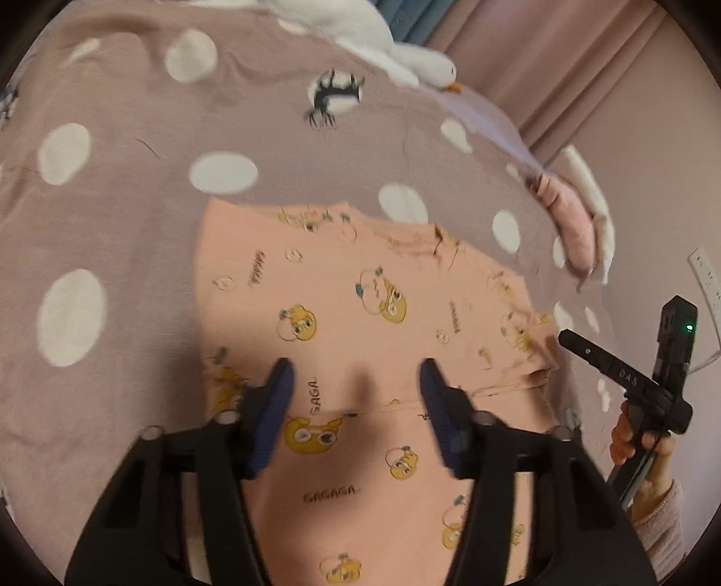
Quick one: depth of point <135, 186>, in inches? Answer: 6.5 in
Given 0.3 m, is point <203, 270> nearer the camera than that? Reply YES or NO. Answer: YES
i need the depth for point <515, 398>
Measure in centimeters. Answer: 23.2 cm
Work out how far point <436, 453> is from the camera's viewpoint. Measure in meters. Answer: 0.171 m
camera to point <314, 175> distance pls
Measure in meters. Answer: 0.262 m
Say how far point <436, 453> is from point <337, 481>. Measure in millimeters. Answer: 76 mm
